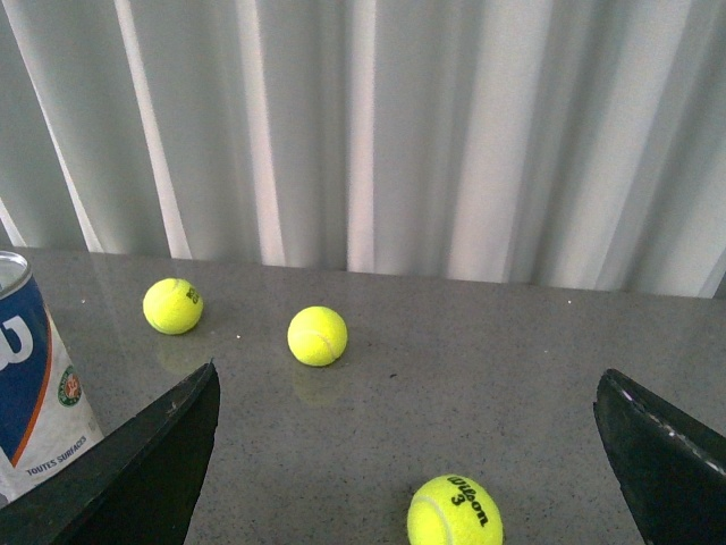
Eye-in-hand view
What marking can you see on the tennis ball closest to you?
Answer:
It has the word "Wilson" and the number 3 printed on it in black.
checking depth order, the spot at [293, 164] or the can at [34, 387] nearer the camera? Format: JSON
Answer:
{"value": "can at [34, 387]"}
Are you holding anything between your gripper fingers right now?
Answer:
No, nothing is held.
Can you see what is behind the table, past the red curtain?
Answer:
The curtain at the back is not red; it is a pale grey or whitish colour.
